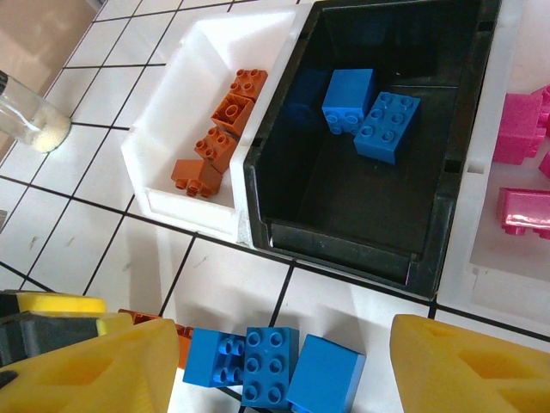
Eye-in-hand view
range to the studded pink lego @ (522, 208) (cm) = 18.1
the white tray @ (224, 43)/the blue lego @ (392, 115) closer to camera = blue lego
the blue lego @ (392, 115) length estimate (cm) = 5.0
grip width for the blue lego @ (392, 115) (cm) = 3.0
